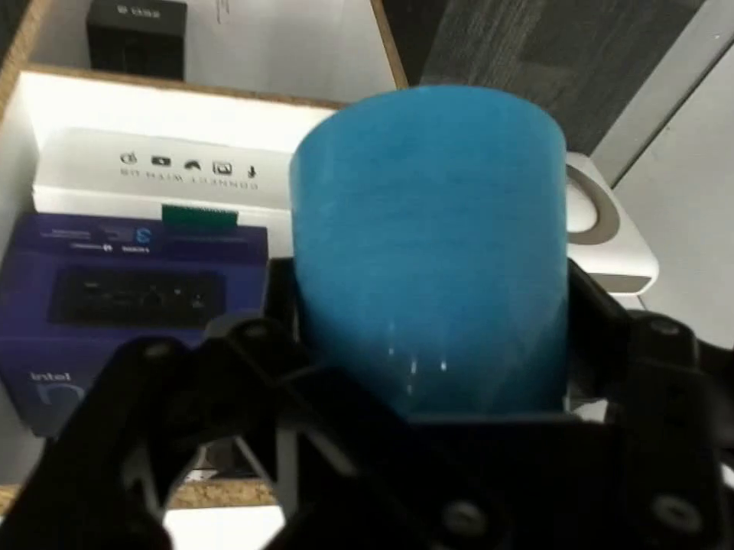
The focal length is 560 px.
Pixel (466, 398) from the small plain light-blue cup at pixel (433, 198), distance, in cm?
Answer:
4.2 cm
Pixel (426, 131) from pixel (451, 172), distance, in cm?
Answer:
1.0 cm
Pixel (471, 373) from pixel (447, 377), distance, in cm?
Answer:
0.5 cm
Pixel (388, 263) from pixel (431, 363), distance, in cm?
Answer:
2.3 cm
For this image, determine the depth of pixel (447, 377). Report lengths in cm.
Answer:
11.5 cm
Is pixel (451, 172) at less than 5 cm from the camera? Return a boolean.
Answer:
False
